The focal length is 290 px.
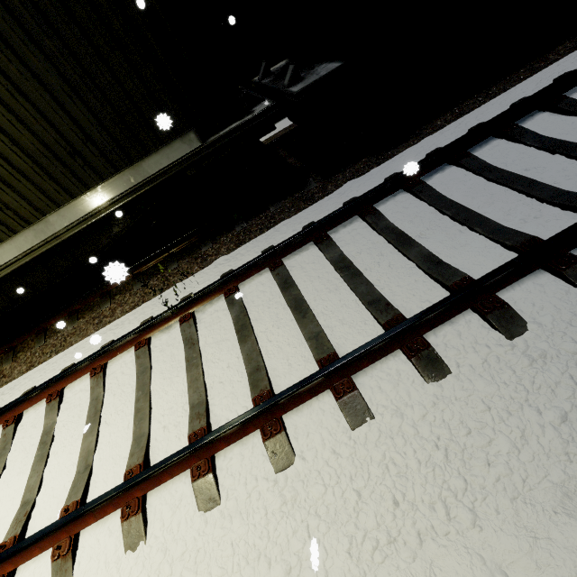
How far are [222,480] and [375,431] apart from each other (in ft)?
4.78

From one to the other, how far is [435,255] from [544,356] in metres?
1.38

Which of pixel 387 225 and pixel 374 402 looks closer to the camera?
pixel 374 402

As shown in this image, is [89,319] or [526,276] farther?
[89,319]

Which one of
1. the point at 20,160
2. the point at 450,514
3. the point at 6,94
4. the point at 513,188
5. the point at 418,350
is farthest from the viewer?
the point at 20,160

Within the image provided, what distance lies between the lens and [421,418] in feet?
7.70

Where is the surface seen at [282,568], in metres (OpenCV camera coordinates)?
(-0.04, 2.07, 2.13)

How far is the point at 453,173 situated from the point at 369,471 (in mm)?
3958

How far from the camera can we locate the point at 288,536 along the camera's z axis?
223 cm

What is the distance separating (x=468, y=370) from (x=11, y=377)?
7523mm

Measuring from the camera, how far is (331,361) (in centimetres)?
284

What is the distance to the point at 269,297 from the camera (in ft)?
13.0

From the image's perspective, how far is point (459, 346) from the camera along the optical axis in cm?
257

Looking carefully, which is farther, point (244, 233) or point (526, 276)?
point (244, 233)

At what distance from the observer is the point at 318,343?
122 inches

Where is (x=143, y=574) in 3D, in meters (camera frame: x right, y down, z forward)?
(-1.21, 2.39, 2.41)

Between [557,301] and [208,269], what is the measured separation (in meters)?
4.66

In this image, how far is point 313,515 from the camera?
2.24m

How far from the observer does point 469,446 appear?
85.3 inches

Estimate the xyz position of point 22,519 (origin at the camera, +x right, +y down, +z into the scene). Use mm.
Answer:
(-2915, 2530, 3156)

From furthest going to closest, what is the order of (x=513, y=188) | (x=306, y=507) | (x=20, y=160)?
(x=20, y=160), (x=513, y=188), (x=306, y=507)

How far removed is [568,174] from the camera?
333cm

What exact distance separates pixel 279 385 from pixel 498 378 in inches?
76.9
